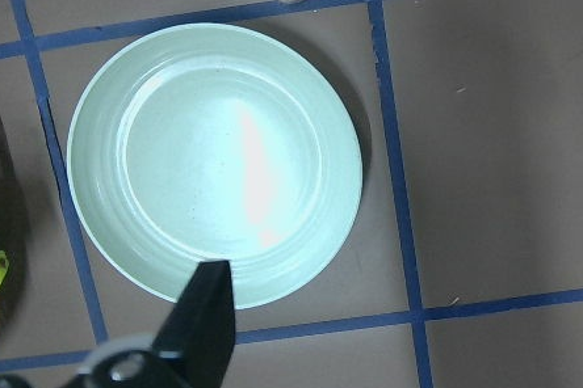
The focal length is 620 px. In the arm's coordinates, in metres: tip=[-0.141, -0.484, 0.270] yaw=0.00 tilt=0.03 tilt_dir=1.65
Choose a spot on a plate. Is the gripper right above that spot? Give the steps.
Plate: pixel (214, 144)
Going straight down, the gripper lands at: (399, 108)
Offset right in the image ≈ -0.129 m
Offset up in the image ≈ -0.023 m
Image right, in the arm's axes = (cos(yaw), sin(yaw)) = (cos(0.00), sin(0.00)) = (1.000, 0.000)
Image up, in the arm's axes = (-sin(yaw), cos(yaw)) = (0.000, 1.000)
Move = offset right × image right + offset up × image up = -0.129 × (1.000, 0.000) + (-0.023) × (0.000, 1.000) = (-0.129, -0.023) m
Goal = tip + move = (-0.141, -0.484) + (-0.129, -0.023) = (-0.270, -0.507) m
Length of the move = √((-0.129)² + (-0.023)²) = 0.131 m
Lined up (within 0.02 m)? 0.131 ≥ 0.02, so no
